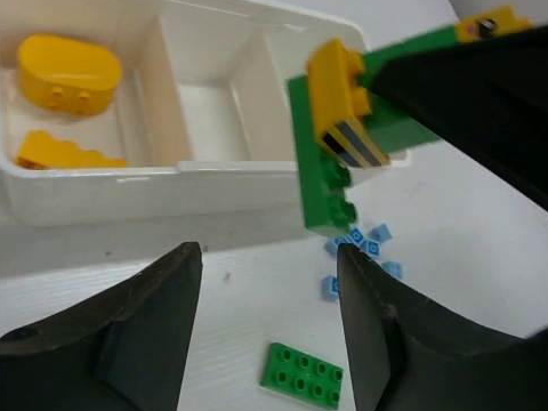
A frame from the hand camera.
What distance separates the point at (379, 243) from the green flat plate at pixel (304, 376), in cm?
approximately 15.8 cm
whats closer to the camera the point at (379, 243) or the white three-compartment tray at pixel (153, 195)
the white three-compartment tray at pixel (153, 195)
Which sits in front relative to the camera, the point at (206, 121) or the point at (282, 392)?
the point at (282, 392)
